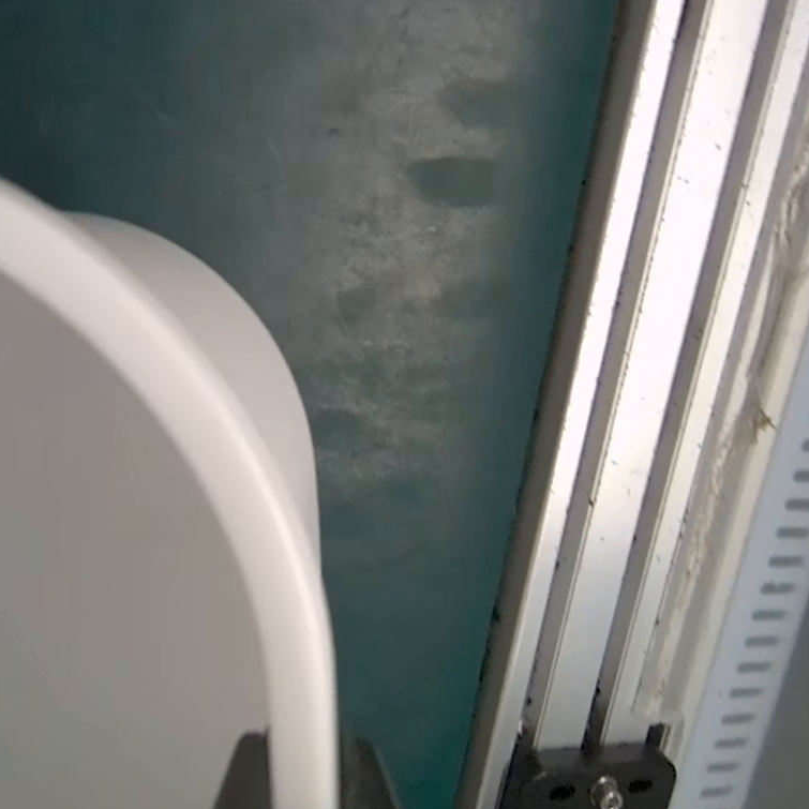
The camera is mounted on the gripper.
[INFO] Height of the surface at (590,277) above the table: 0 millimeters
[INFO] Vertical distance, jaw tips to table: 125 millimeters
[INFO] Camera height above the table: 200 millimeters
